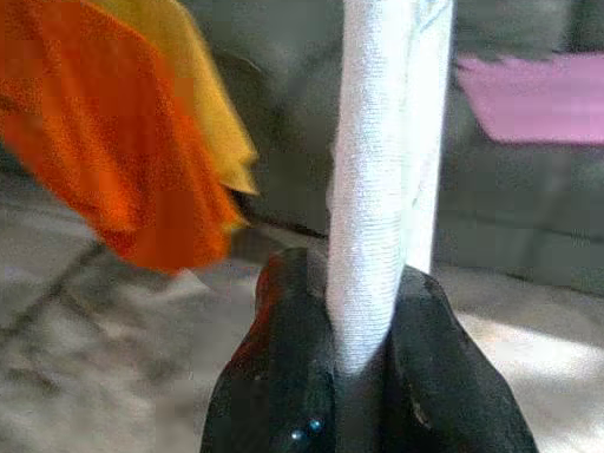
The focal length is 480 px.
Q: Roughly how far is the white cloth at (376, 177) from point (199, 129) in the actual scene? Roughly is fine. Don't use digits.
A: seventy-four centimetres
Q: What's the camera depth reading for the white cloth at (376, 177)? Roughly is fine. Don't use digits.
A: six centimetres
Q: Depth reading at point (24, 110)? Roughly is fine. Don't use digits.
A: seventy centimetres
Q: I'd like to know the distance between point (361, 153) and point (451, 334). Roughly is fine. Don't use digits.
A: three centimetres
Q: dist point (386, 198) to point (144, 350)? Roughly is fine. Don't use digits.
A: one hundred three centimetres
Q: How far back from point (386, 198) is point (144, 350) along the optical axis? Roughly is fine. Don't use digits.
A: ninety-three centimetres
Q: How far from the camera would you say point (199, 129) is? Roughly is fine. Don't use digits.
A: seventy-six centimetres
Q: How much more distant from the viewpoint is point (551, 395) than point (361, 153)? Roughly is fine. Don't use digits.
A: eighty-one centimetres
